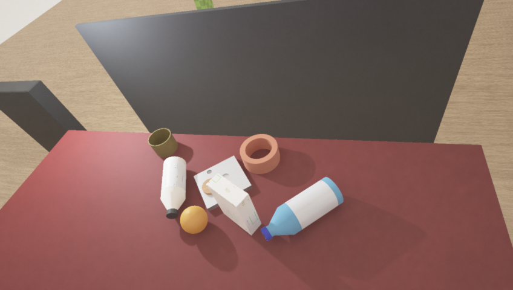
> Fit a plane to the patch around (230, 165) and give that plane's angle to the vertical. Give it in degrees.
90 deg
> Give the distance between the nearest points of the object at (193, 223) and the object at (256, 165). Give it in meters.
0.166 m
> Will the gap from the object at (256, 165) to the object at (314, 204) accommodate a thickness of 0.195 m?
no
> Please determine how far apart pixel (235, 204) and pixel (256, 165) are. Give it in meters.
0.200 m
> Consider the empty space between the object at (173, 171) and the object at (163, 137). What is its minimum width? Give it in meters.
0.070 m
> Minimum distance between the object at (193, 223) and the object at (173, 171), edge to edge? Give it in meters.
0.018 m
